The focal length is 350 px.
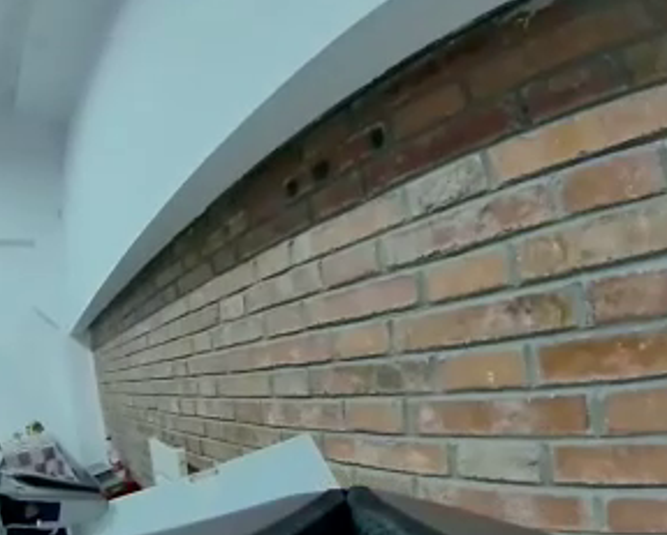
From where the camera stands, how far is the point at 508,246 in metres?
0.373

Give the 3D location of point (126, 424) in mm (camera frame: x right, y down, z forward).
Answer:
(-1121, 802, 1587)

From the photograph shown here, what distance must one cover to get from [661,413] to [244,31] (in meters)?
0.755

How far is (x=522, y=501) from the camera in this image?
0.323m

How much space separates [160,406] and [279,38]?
121.3 centimetres

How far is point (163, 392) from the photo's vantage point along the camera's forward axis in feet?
3.673

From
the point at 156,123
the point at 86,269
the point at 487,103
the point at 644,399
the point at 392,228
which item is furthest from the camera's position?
the point at 86,269

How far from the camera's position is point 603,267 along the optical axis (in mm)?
299

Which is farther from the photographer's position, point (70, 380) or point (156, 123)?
point (70, 380)

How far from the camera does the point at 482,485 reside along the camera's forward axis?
360 mm

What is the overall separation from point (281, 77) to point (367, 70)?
0.368ft

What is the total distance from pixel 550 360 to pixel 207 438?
2.954ft

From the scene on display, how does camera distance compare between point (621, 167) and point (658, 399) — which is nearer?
point (658, 399)

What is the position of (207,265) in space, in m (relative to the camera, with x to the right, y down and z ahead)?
(-0.322, -0.011, 0.872)

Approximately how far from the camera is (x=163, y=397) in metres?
1.120

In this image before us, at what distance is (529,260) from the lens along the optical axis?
0.354m

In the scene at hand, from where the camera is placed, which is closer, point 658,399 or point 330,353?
point 658,399

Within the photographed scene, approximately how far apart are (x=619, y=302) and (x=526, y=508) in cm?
26.3

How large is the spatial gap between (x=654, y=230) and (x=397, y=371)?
0.352m

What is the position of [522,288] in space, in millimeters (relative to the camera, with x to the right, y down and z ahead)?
(210, 19, 358)

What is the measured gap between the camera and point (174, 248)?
102.8 centimetres

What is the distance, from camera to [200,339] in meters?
0.894

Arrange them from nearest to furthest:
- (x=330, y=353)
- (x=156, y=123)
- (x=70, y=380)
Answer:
(x=330, y=353) < (x=156, y=123) < (x=70, y=380)
